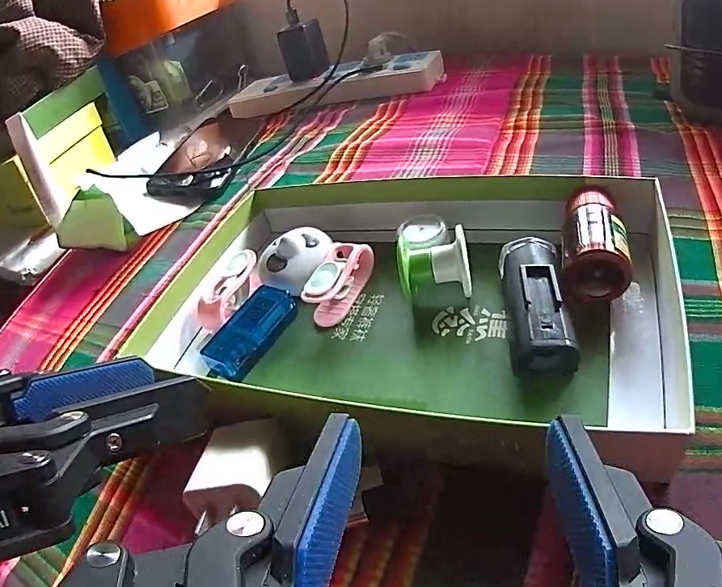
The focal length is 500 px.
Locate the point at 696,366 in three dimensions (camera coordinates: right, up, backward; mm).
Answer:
(135, -30, -168)

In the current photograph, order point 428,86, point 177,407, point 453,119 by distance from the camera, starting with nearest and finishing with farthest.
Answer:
point 177,407 < point 453,119 < point 428,86

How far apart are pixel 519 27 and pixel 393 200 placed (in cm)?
39.6

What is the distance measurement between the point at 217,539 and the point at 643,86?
49.1 cm

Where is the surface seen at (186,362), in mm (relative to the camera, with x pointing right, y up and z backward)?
(-95, -36, -256)

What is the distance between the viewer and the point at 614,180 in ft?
0.717

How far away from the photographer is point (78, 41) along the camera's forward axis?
51.7 cm

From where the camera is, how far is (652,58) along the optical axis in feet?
1.442

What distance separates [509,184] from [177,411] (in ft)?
0.626

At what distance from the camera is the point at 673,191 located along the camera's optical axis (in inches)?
10.12

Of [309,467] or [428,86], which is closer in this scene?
[309,467]

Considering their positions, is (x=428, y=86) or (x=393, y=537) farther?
(x=428, y=86)

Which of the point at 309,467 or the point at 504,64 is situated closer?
the point at 309,467

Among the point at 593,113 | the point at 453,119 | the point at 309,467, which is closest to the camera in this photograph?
the point at 309,467

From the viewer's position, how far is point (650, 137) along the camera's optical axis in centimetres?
31.2

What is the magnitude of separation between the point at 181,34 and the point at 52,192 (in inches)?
11.25

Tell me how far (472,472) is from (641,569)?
0.359ft

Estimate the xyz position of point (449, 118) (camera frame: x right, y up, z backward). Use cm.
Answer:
(7.4, 15.3, -41.0)

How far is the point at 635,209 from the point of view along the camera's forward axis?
0.221 meters

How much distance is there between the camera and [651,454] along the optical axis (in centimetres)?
12.9

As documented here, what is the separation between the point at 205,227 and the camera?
374 millimetres

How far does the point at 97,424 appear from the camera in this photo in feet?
0.392

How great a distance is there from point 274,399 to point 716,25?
1.261ft
